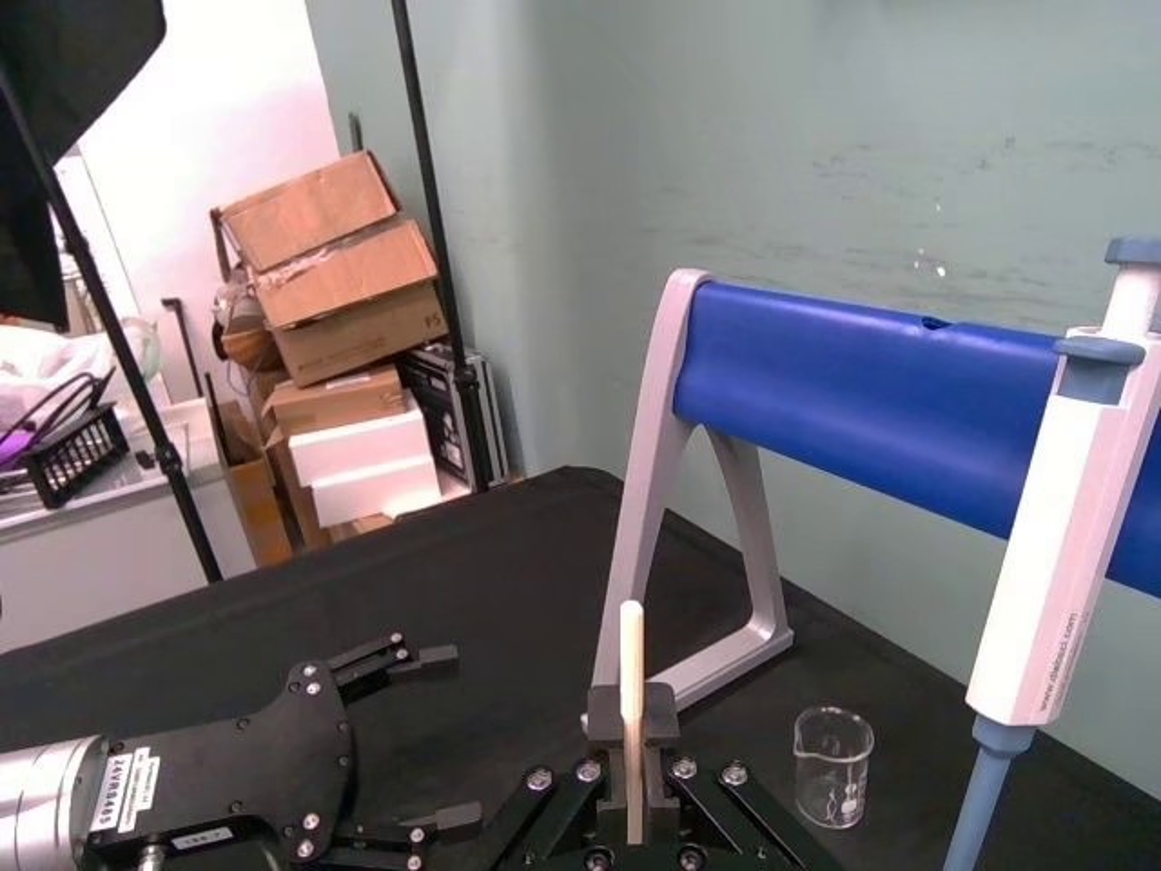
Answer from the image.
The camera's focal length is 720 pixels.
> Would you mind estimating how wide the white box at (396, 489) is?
0.107m
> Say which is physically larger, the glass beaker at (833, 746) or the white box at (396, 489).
The white box
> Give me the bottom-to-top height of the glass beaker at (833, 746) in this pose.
0.052m
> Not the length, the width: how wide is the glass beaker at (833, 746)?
0.035m
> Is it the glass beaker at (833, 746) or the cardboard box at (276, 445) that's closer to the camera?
The glass beaker
